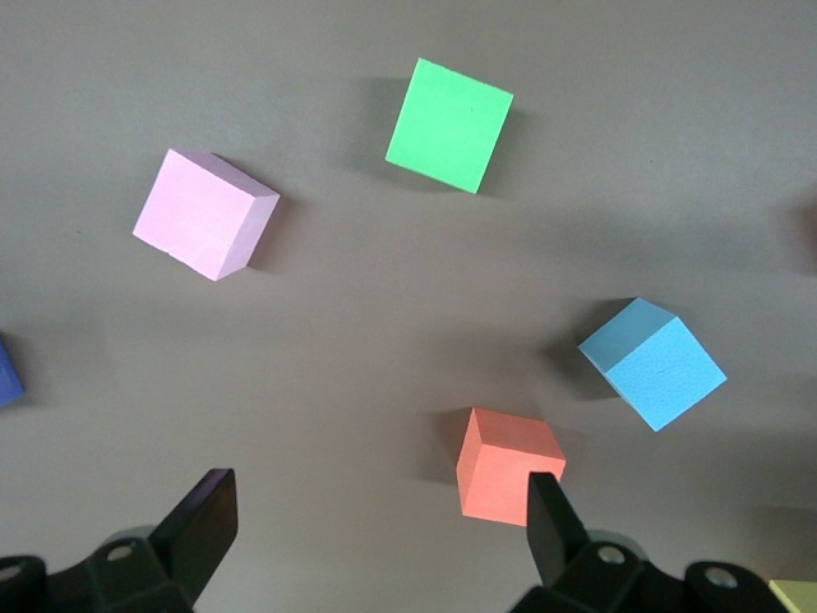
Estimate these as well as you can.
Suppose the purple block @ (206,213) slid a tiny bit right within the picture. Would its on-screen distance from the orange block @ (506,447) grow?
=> No.
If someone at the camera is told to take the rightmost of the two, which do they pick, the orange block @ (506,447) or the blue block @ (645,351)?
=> The blue block.
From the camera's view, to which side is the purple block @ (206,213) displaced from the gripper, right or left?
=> Left.
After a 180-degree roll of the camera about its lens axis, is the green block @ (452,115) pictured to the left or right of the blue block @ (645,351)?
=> Right.
